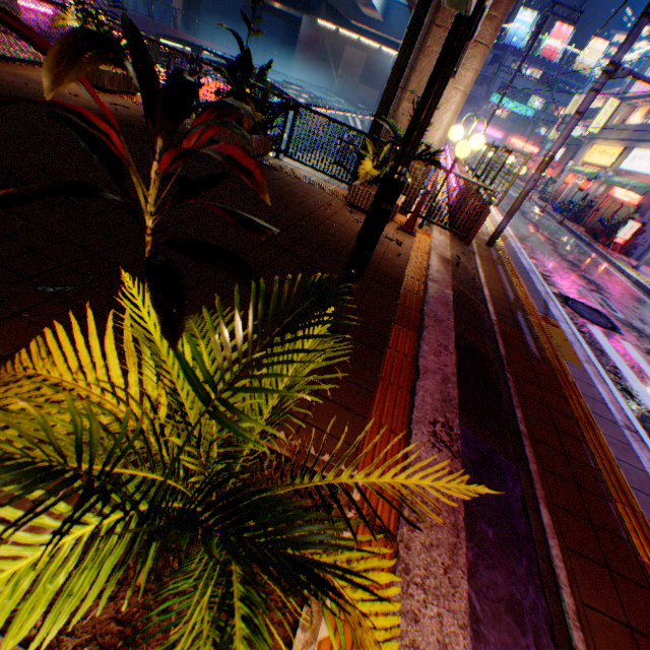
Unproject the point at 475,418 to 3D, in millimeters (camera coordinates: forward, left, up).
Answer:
(2920, -1355, -844)

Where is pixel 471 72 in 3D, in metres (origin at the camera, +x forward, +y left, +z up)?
(6.79, -3.06, 5.27)

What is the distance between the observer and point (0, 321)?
2080 mm

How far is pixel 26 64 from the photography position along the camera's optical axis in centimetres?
659

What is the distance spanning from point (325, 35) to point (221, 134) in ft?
152

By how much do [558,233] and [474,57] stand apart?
617 inches

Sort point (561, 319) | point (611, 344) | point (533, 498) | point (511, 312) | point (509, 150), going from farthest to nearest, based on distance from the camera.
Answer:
point (509, 150) → point (611, 344) → point (561, 319) → point (511, 312) → point (533, 498)

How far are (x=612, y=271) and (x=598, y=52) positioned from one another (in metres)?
61.7

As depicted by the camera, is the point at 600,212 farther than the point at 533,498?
Yes

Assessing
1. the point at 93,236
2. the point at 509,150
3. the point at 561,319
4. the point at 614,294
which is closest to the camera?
the point at 93,236

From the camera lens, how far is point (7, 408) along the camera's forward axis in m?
0.65

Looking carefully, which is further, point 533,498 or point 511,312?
point 511,312

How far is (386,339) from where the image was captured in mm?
3414

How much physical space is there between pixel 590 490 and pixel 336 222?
4.87m

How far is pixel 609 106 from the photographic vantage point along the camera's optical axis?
87.9ft

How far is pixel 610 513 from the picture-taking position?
111 inches

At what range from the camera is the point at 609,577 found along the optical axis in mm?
2338

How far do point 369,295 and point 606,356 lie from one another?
541cm

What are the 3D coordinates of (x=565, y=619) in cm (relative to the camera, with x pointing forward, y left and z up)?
(202, -150, -183)

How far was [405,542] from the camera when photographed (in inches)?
70.8

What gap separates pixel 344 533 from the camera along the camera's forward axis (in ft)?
4.44

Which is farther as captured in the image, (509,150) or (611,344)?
(509,150)

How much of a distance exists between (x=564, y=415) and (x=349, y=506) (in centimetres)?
354
